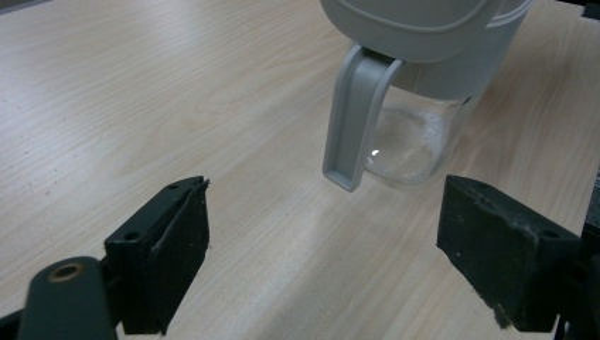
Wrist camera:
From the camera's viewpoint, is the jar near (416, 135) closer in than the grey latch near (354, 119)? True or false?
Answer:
false
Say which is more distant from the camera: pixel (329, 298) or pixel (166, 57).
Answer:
pixel (166, 57)
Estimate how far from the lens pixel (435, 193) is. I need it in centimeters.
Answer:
19.7
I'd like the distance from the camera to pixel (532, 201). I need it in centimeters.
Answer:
19.4
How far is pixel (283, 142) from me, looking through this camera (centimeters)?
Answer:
22.6
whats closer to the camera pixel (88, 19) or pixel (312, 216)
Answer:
pixel (312, 216)
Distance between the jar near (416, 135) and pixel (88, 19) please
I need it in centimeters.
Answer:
39.5
